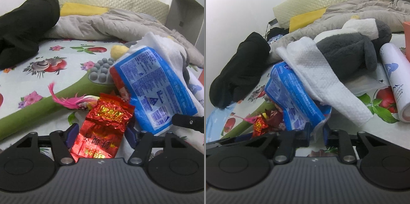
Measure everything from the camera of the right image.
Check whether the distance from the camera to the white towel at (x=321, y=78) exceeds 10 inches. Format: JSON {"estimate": false}
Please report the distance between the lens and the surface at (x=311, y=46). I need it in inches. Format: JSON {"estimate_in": 7.4}
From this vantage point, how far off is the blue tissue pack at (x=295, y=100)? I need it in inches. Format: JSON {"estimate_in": 6.9}
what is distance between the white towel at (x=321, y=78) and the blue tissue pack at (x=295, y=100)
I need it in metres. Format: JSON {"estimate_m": 0.055}
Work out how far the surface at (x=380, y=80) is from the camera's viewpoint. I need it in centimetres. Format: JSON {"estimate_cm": 22.6}
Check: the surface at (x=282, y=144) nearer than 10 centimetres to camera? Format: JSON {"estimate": true}
